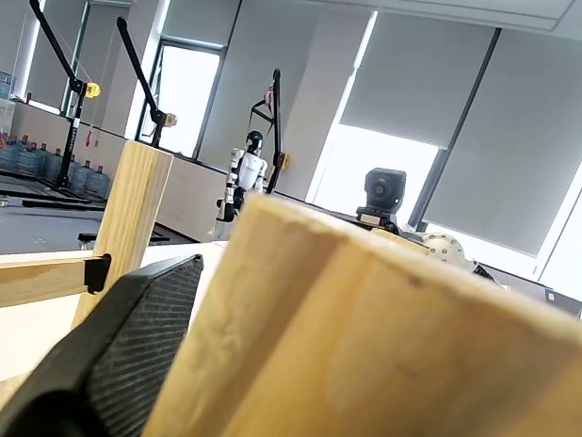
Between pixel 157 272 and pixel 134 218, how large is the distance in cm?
17.6

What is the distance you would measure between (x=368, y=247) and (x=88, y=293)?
0.241 metres

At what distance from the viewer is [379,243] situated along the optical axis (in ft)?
0.140

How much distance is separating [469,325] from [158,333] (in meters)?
0.067

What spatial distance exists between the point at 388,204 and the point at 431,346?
255 mm

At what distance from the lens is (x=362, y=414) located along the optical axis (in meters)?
0.038

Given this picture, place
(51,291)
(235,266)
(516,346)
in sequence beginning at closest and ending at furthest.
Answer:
(516,346) < (235,266) < (51,291)

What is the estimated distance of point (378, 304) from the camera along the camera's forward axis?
0.131 feet

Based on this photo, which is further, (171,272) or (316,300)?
(171,272)

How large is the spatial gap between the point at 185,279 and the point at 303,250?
0.166 feet

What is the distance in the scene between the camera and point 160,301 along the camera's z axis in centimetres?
7.0

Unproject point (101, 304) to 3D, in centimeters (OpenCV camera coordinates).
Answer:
(-4.0, 1.8, 6.0)

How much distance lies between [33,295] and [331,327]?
0.220 metres

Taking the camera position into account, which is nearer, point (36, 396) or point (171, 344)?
point (36, 396)

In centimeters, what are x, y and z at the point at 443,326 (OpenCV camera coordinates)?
(1.9, 1.4, 3.5)

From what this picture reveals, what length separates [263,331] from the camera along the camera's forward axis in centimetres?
4.9

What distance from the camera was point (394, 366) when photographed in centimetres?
3.8

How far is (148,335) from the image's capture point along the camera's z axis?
65 millimetres

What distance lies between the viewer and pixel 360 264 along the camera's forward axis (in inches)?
1.65

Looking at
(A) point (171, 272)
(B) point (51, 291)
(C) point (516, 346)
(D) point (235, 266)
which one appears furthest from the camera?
(B) point (51, 291)

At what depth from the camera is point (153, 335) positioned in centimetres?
6.7

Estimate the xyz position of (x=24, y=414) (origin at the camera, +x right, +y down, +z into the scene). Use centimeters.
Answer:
(-3.8, 2.8, 3.8)
